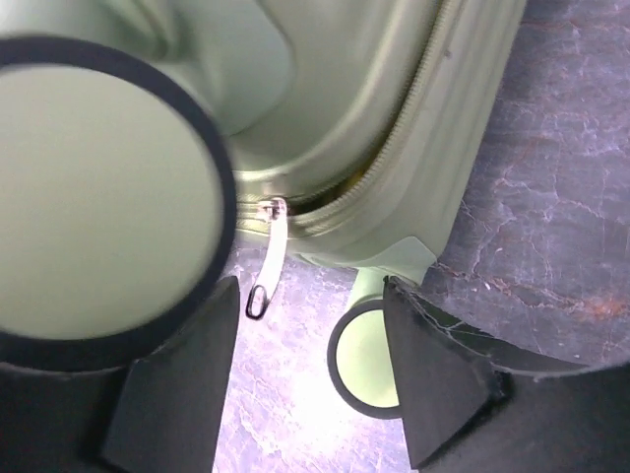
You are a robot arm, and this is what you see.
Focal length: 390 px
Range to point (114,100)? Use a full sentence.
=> The image puts point (114,100) at a depth of 6.4 centimeters.
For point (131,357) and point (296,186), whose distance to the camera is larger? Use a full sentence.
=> Of point (131,357) and point (296,186), the one with the larger depth is point (296,186).
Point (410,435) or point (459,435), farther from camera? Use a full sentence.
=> Between point (410,435) and point (459,435), the object deeper in the scene is point (410,435).
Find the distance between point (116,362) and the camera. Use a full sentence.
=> From the lens, point (116,362) is about 7.0 centimeters away.
